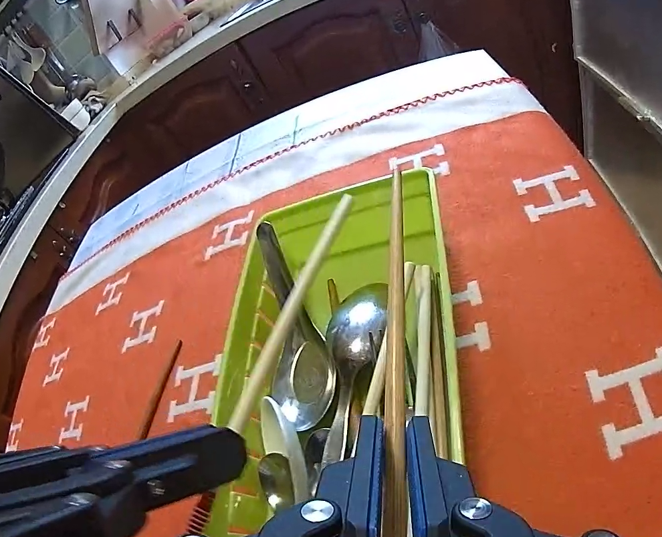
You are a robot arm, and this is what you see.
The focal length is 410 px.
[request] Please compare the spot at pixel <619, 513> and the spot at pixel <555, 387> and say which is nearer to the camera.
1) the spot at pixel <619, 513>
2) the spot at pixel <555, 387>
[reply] 1) the spot at pixel <619, 513>
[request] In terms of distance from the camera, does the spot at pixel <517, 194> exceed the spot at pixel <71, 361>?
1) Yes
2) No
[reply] 2) No
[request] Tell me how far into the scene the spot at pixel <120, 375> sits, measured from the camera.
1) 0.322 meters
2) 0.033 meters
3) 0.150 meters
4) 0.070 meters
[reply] 1) 0.322 meters
